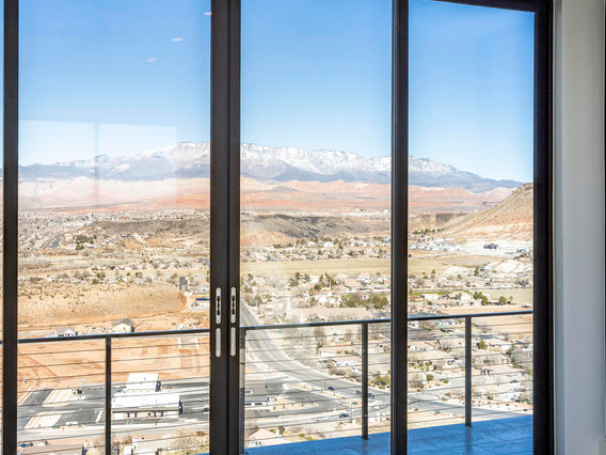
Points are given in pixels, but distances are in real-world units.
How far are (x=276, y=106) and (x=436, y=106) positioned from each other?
915 mm

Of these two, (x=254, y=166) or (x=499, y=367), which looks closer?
(x=254, y=166)

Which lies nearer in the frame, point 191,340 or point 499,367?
point 191,340

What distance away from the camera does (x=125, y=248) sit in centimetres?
296

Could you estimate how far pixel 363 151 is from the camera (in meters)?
3.42

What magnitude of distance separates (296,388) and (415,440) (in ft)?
2.52

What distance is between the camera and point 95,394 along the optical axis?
9.61ft

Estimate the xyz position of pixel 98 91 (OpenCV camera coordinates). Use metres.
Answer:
(-0.89, -0.59, 2.90)

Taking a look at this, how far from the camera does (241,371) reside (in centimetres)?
320

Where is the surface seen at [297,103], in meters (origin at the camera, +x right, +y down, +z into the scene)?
(-0.03, -0.60, 3.26)

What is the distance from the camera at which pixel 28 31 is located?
9.13 ft

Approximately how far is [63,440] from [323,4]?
2.33 m

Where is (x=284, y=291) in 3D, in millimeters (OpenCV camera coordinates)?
(-92, 300, 3266)

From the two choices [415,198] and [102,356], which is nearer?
[102,356]

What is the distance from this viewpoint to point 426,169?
11.8ft

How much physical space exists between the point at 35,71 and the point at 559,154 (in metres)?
2.76

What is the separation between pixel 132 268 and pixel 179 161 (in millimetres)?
519

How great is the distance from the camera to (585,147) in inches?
154

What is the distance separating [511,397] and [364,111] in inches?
69.7

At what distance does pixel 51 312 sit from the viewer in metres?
2.86

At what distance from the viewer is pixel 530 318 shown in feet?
12.8
